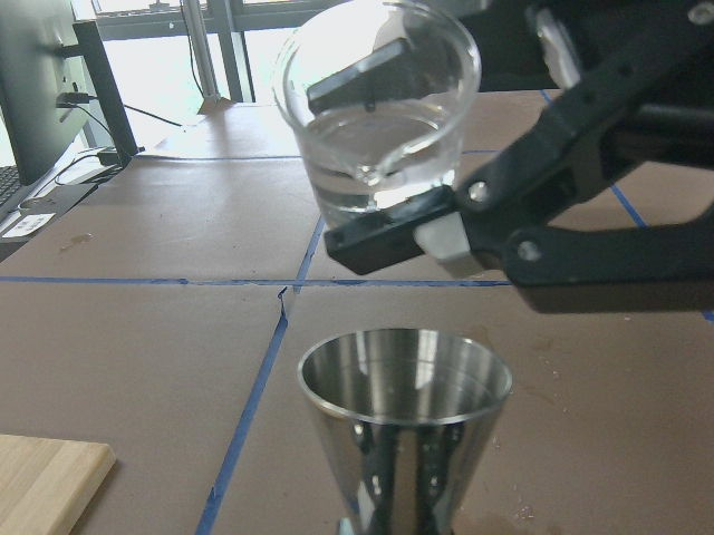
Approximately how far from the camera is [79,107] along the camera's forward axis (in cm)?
102.1

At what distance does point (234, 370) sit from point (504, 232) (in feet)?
1.236

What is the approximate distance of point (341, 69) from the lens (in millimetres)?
142

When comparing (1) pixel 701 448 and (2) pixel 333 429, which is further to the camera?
(1) pixel 701 448

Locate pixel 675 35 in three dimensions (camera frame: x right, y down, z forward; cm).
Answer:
(6.9, -5.1, 11.2)

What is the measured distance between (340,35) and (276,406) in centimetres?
33.5

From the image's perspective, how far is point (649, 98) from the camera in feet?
0.381

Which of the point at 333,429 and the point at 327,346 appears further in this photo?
the point at 327,346

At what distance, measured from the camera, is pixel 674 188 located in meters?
0.703

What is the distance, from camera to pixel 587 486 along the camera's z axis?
0.341 m

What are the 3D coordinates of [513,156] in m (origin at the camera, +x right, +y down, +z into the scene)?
(0.037, -0.027, 0.125)

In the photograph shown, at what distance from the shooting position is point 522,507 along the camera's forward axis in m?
0.332

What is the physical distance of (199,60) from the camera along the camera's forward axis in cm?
119.0

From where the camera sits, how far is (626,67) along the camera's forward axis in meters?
0.116

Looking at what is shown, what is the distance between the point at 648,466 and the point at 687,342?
0.151 m

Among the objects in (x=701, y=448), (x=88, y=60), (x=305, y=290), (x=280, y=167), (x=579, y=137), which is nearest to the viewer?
(x=579, y=137)

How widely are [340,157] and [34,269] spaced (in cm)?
65.0

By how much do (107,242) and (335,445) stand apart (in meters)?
0.616

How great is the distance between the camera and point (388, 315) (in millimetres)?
513

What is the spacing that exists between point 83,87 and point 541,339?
3.301ft

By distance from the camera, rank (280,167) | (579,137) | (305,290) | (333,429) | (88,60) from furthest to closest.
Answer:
(88,60) > (280,167) > (305,290) > (333,429) > (579,137)

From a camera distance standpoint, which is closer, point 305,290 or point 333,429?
point 333,429

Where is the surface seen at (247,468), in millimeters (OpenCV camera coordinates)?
(-79, 142, 372)
